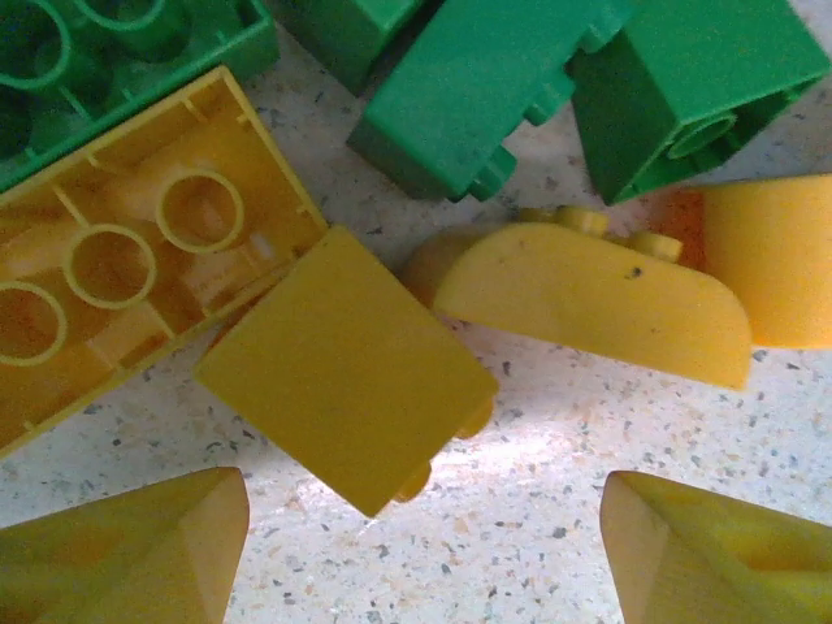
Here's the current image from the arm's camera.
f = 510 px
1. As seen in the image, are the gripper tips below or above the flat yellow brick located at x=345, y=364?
In the image, the gripper tips are below the flat yellow brick located at x=345, y=364.
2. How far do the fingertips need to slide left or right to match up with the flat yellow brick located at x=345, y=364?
About 12 mm to the left.
